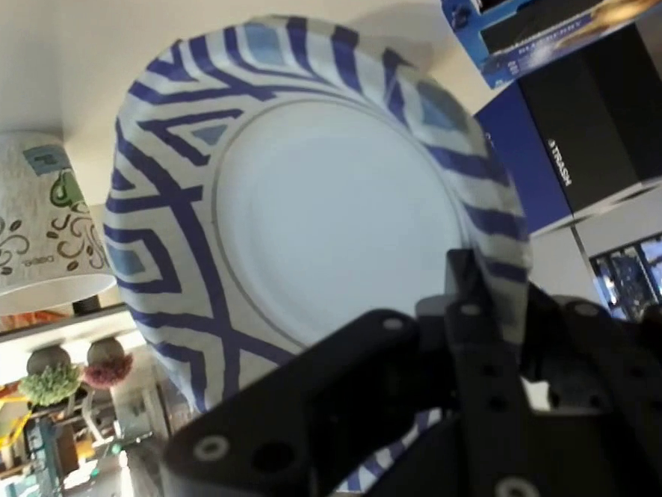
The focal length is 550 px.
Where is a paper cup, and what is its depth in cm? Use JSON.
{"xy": [41, 256], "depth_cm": 36.1}
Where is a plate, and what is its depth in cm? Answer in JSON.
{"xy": [307, 169], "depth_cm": 19.5}
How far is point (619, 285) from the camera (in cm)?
375.3
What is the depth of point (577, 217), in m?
2.403
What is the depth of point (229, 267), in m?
0.216
